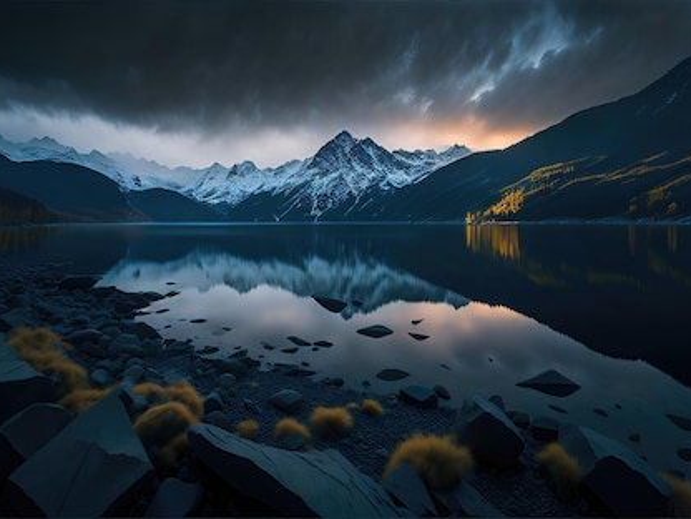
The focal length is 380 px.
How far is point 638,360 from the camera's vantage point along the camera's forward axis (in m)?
13.4

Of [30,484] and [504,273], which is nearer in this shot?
[30,484]

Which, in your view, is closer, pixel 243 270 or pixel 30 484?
pixel 30 484

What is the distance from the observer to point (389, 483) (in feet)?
22.6

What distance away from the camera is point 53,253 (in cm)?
6424

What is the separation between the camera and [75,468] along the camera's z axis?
6.30 meters

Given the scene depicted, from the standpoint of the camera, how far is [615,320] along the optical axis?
1855cm

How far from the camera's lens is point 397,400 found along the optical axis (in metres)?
11.6

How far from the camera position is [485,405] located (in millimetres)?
8667

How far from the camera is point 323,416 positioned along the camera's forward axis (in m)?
9.80

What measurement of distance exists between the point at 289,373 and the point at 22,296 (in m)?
18.8

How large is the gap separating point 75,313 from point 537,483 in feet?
76.5

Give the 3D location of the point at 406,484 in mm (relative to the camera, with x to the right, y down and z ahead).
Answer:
(1174, 4138, 6813)

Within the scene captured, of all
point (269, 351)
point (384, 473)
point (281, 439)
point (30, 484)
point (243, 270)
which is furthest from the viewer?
point (243, 270)

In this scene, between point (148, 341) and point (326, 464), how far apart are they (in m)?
12.6

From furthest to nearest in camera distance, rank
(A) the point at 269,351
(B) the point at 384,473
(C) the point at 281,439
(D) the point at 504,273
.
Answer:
(D) the point at 504,273, (A) the point at 269,351, (C) the point at 281,439, (B) the point at 384,473

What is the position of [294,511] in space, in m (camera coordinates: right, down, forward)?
(-0.68, 3.73, 5.74)

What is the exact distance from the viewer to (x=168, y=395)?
1059 centimetres

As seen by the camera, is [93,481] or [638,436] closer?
[93,481]

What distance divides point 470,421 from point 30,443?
8.00 metres

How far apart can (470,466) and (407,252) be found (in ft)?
187

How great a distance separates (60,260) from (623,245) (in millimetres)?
85824

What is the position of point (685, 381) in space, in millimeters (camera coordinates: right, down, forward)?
(11882, 4274, 11545)
